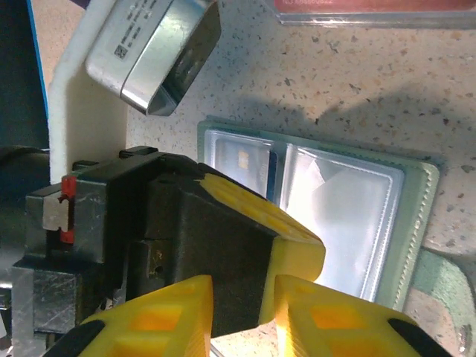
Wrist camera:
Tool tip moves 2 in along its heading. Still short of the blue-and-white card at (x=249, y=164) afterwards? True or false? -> True
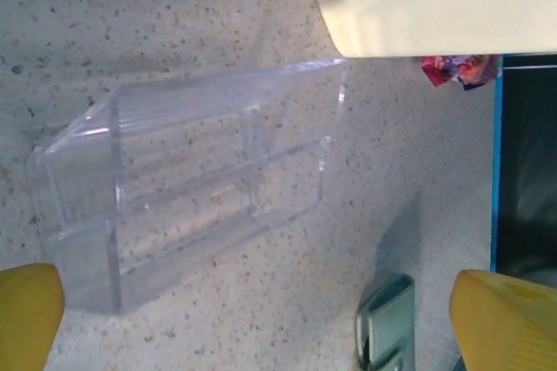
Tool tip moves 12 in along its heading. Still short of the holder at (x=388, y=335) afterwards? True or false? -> False
